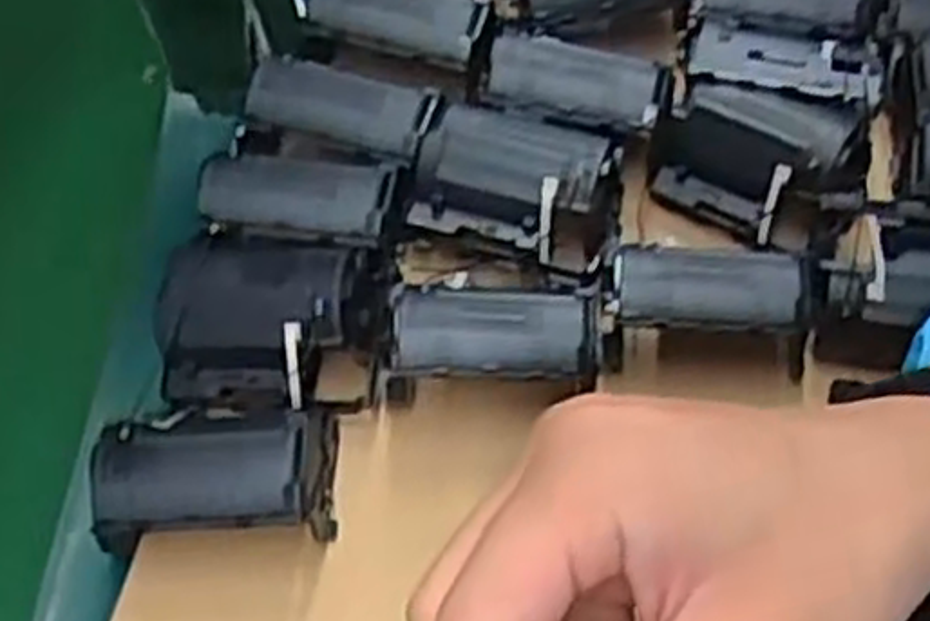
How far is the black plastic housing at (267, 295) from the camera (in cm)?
42.3
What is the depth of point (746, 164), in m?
0.443
